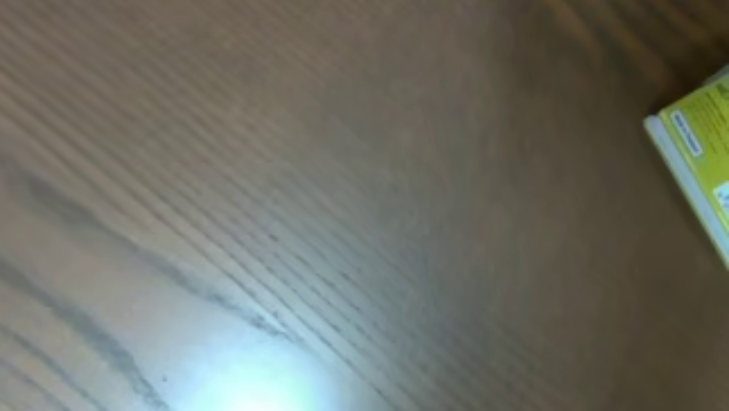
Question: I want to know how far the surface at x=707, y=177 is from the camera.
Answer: approx. 0.287 meters

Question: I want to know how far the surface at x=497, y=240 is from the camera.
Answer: approx. 0.325 meters

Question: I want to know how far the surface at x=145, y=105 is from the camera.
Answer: approx. 0.336 meters

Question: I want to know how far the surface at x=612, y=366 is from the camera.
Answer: approx. 0.321 meters

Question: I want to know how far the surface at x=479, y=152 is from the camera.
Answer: approx. 0.325 meters

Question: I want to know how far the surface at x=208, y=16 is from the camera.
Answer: approx. 0.333 meters

